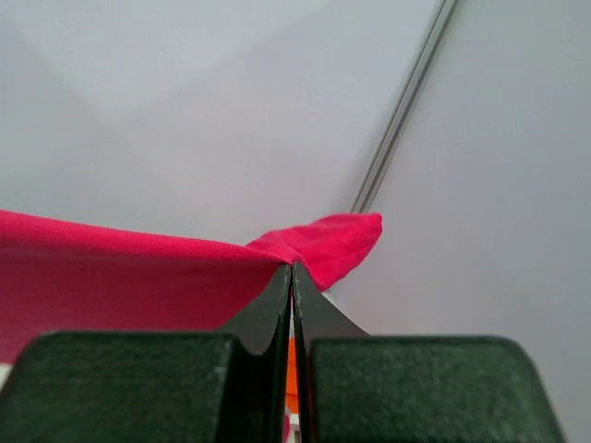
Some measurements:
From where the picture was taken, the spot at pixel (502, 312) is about 42.2 centimetres away.
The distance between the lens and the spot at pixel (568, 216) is 37.0 centimetres.
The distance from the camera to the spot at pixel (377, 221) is 19.2 centimetres.
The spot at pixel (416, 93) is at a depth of 72.0 centimetres.
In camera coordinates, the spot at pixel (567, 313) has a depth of 35.1 centimetres.
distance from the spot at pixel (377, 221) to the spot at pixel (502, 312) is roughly 32.3 centimetres
